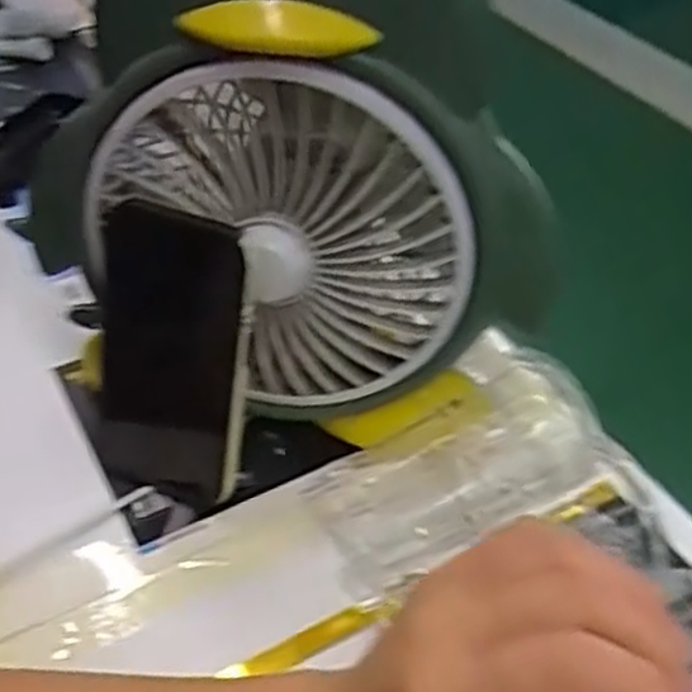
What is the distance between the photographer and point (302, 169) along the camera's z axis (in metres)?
0.394

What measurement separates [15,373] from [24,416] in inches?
1.44

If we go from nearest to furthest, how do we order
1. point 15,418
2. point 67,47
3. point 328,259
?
1. point 328,259
2. point 15,418
3. point 67,47

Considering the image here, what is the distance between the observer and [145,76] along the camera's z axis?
0.379 meters

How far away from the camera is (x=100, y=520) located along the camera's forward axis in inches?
17.98

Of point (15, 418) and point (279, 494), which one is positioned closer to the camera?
point (279, 494)

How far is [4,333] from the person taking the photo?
56.6 centimetres

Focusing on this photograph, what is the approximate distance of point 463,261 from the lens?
41.6cm

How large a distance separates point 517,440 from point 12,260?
0.375 meters

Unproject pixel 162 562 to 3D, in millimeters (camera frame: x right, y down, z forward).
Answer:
(-91, 107, 448)

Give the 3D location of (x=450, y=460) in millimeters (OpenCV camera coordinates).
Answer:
(50, 55, 440)

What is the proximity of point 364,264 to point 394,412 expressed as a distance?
8.7cm

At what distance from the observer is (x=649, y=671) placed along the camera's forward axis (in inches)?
9.35

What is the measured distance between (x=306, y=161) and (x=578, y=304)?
0.432m

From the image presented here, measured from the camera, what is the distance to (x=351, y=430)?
19.09 inches

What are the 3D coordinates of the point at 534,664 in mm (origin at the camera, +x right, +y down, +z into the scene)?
(48, 82, 239)

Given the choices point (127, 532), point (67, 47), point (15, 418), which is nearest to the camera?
point (127, 532)

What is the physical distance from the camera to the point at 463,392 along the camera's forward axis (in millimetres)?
460

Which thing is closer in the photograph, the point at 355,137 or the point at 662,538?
the point at 355,137

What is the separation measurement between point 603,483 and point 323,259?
6.37 inches

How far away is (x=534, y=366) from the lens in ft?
1.549

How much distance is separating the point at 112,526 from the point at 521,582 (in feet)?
0.852
